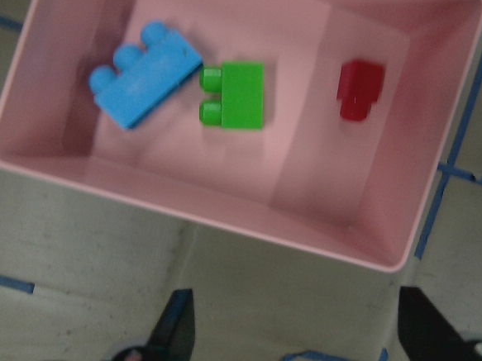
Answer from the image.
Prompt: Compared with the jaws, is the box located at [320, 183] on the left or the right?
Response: Right.

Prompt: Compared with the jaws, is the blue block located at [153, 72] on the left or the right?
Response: Left.

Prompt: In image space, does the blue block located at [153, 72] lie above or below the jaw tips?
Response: Above.

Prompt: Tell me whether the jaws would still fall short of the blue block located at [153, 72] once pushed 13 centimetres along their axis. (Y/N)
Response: Y.

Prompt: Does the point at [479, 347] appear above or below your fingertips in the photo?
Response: Below.

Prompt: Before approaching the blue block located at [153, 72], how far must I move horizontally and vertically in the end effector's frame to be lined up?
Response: Left: 0.11 metres, then up: 0.12 metres.

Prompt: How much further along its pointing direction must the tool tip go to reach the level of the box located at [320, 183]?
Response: About 0.24 metres.

